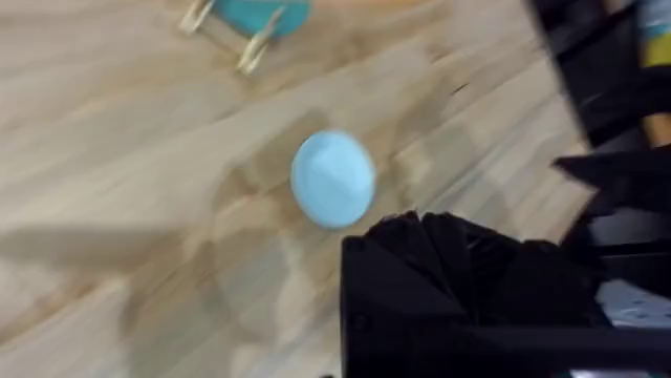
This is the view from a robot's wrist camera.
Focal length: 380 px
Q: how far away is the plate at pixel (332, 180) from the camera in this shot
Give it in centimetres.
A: About 46.2 centimetres from the camera.
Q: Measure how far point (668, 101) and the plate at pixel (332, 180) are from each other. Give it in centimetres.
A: That's roughly 33.1 centimetres.
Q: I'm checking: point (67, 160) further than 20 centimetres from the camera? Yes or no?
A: yes
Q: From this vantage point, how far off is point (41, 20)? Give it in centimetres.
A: That's 33.4 centimetres.
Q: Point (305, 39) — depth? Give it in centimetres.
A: 48.3 centimetres.
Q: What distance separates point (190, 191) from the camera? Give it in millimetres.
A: 375 millimetres, roughly.
